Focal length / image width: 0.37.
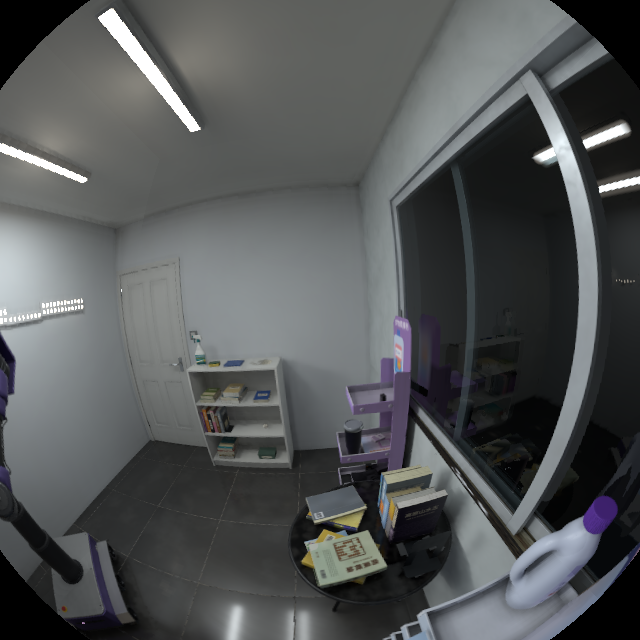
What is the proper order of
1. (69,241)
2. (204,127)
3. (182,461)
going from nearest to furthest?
(204,127) < (69,241) < (182,461)

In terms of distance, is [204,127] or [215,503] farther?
[215,503]

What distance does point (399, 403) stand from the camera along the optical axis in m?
1.063

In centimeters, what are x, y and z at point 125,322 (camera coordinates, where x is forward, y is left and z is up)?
(198.1, 211.7, -2.7)

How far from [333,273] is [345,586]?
6.678 ft

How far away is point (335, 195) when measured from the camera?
6.281 ft

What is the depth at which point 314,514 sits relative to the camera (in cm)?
74.8

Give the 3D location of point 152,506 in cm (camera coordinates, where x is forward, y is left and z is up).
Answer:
(120.2, 141.6, -157.7)

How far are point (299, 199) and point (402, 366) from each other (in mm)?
1624

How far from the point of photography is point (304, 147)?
1.230 metres

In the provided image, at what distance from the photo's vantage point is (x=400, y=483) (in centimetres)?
68.1

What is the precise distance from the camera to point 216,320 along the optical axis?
202.0 centimetres

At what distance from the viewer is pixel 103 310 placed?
1.721 metres

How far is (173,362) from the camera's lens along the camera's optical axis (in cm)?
206.9

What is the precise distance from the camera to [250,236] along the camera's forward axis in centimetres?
193.6

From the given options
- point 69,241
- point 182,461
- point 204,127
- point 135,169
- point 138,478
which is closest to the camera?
point 204,127

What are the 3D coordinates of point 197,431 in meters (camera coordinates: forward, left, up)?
(2.166, 1.342, -1.221)

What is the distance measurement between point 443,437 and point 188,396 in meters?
2.297

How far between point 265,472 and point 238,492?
0.349 meters

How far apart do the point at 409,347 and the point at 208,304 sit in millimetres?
1740

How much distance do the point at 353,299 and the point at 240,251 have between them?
3.543 ft

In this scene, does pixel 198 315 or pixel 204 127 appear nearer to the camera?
pixel 204 127

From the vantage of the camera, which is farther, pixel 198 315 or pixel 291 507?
pixel 198 315
